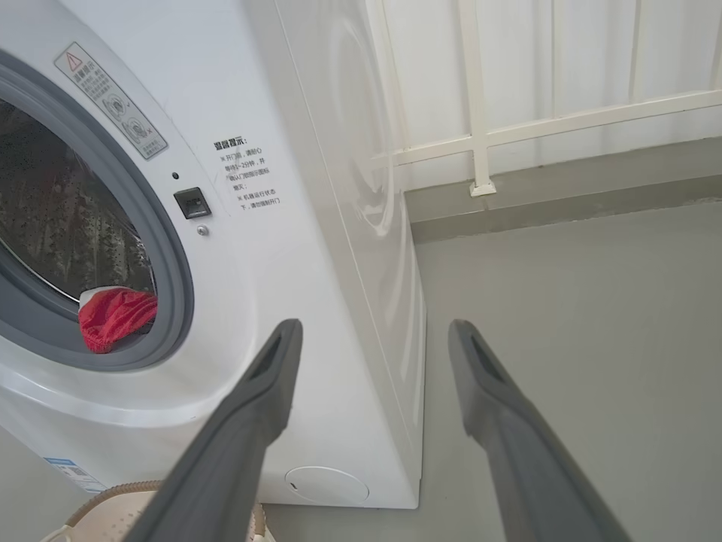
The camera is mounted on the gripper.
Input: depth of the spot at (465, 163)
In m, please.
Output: 1.034 meters
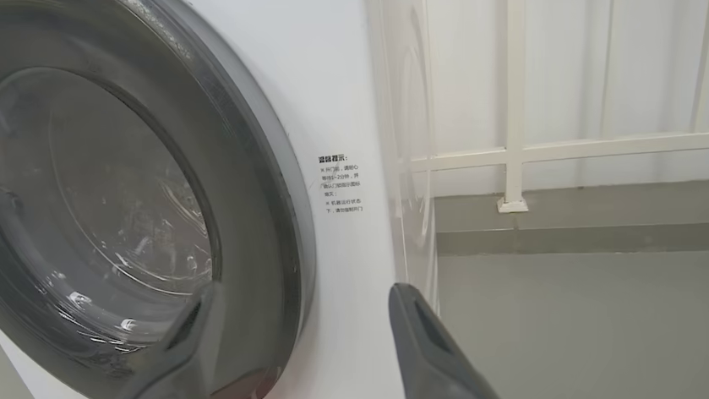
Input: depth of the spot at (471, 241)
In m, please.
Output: 1.093 meters
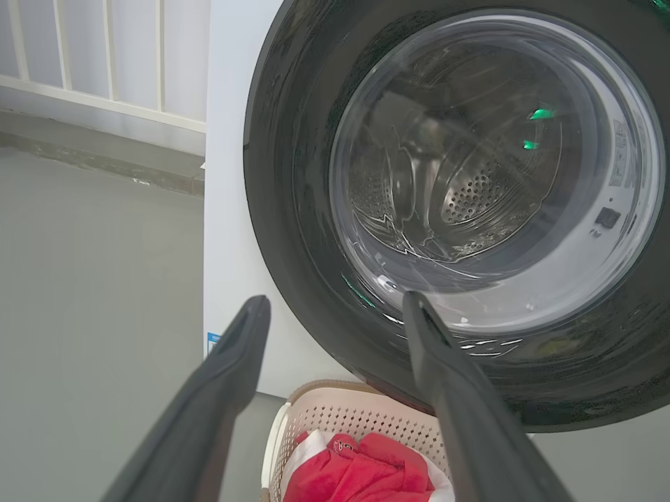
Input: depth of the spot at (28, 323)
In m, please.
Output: 0.662 meters
